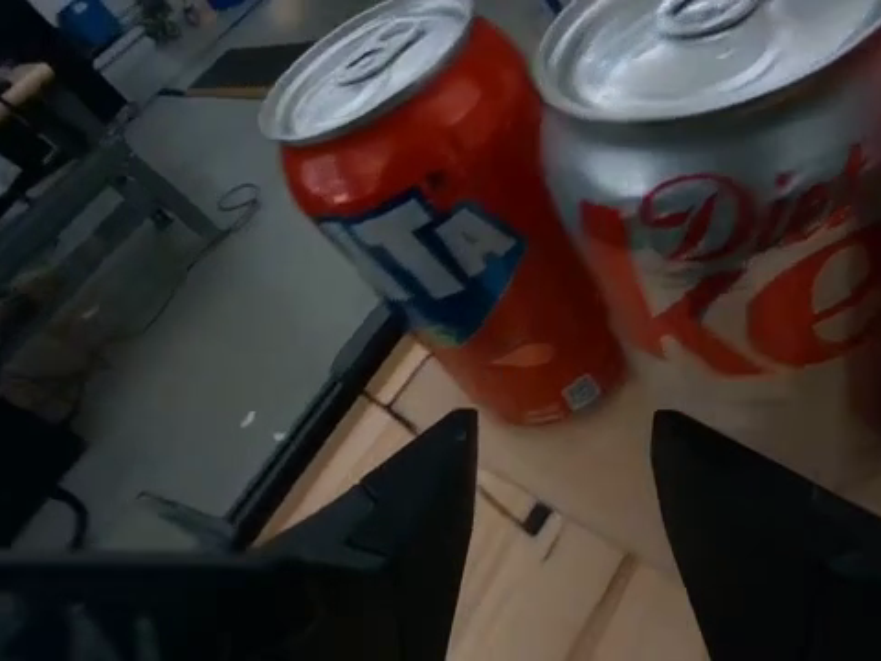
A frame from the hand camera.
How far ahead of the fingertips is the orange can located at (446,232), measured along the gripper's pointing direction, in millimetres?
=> 30 millimetres
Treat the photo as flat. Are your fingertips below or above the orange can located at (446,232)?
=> Below
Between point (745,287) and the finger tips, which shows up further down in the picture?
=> The finger tips
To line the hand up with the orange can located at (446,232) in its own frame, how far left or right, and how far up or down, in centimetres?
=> Left by 2.5 centimetres and up by 3.3 centimetres
